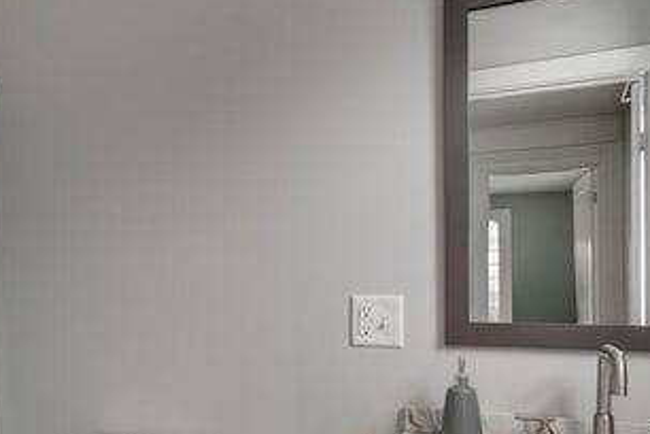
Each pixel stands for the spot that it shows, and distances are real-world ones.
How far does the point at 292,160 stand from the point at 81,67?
779 mm

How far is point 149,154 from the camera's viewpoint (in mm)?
1688

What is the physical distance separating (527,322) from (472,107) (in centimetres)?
51

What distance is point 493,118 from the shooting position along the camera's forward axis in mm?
1467

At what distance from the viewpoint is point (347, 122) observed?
1.53m

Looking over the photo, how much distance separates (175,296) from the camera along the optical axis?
1.61m

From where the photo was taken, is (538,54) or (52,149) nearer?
(538,54)

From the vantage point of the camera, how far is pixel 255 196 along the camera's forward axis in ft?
5.17

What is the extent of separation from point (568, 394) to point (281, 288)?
700 mm

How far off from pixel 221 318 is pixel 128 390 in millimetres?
377

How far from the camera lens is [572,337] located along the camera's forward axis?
1352mm

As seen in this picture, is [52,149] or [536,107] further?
[52,149]

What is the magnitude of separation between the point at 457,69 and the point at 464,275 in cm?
48

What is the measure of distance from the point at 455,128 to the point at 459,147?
0.05 meters

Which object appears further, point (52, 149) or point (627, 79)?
point (52, 149)

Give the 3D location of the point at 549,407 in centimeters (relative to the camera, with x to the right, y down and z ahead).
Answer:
(48, 43, 133)

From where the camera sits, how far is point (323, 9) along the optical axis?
1.60 metres

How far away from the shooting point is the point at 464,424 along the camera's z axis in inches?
49.8

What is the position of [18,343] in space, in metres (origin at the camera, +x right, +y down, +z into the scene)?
(-1.00, 0.41, 1.74)

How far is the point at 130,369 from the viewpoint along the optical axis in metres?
1.62

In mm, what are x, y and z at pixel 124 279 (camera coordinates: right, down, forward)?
(-600, 187, 1663)
